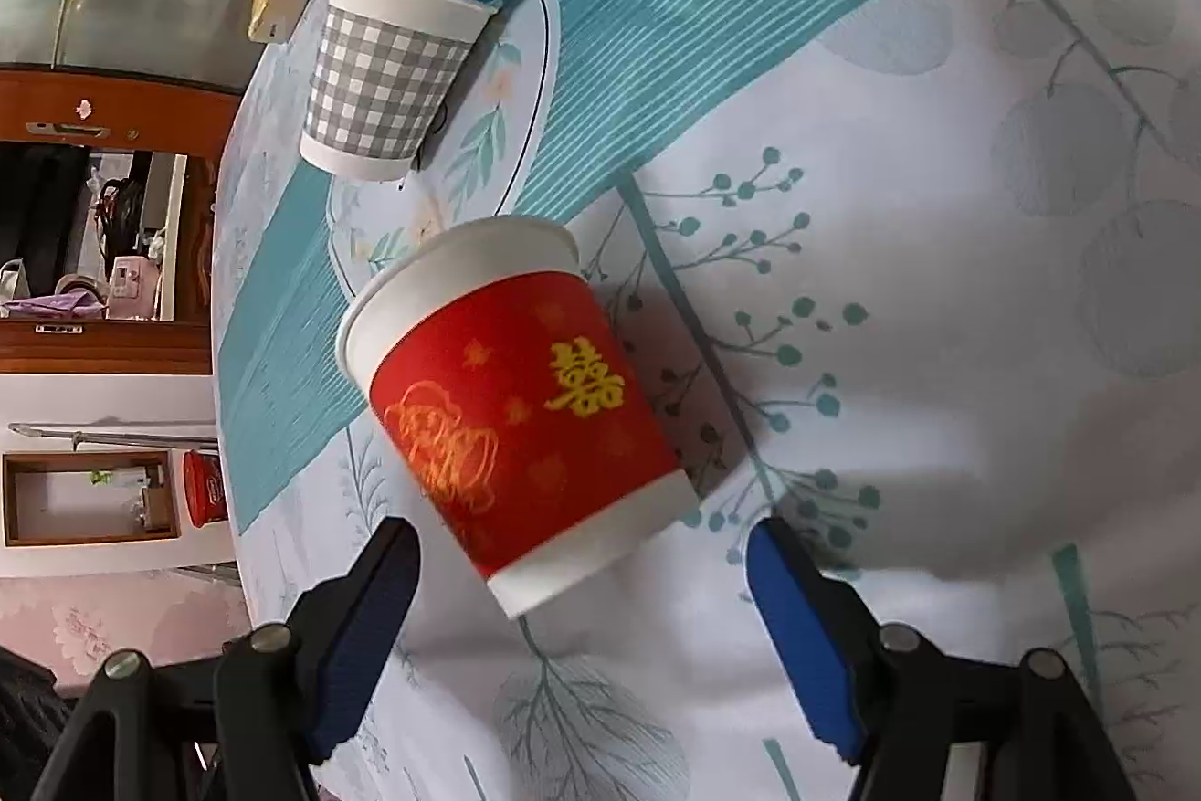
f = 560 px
### What's the grasp width for the red paper cup at 481,347?
About 5.3 cm

### How far back from the lens is the red paper cup at 481,347?
About 11.0 cm

### The red paper cup at 481,347 length?
About 7.6 cm

